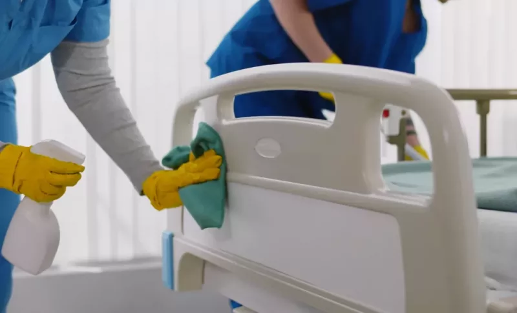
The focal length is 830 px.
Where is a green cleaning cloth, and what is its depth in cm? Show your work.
Pixel: (205, 191)
Edge pixels: (199, 124), (208, 228)
Size in pixels = sqrt((208 - 199)**2 + (228 - 124)**2) = 104 px
Actual size ~ 23.9 cm
Depth = focal length * actual size / size in pixels = 830 * 23.9 / 104 = 190.7 cm
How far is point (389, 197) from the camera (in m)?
1.546
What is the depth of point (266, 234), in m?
1.807
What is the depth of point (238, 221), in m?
1.898
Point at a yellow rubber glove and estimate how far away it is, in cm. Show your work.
Pixel: (180, 179)
Edge pixels: (148, 197), (221, 157)
Size in pixels = sqrt((221 - 148)**2 + (197 - 157)**2) = 83 px
Actual size ~ 19.6 cm
Depth = focal length * actual size / size in pixels = 830 * 19.6 / 83 = 196.0 cm
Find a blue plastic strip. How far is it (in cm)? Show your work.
Pixel: (167, 259)
Edge pixels: (167, 232), (168, 288)
Size in pixels = sqrt((168 - 167)**2 + (288 - 232)**2) = 56 px
Actual size ~ 14.8 cm
Depth = focal length * actual size / size in pixels = 830 * 14.8 / 56 = 219.4 cm
